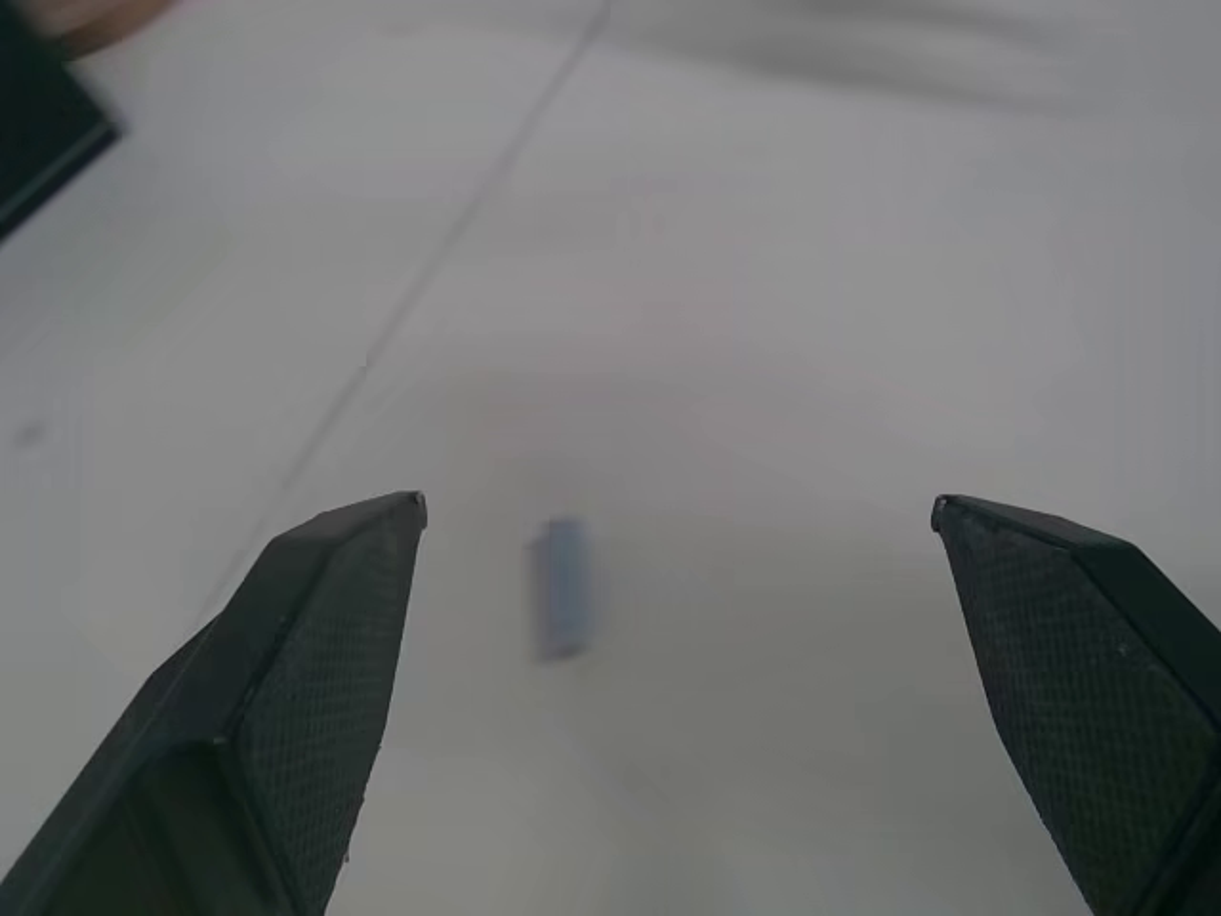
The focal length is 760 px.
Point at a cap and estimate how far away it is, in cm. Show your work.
Location: (561, 588)
Endpoints: (530, 591), (589, 587)
Span in the image = sqrt((589 - 530)**2 + (591 - 587)**2) = 59 px
Real span ~ 1.4 cm
Depth = focal length * real span / span in the image = 760 * 1.4 / 59 = 18.0 cm
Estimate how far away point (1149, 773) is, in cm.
6.2
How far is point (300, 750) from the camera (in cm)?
6.4
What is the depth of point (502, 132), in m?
0.265
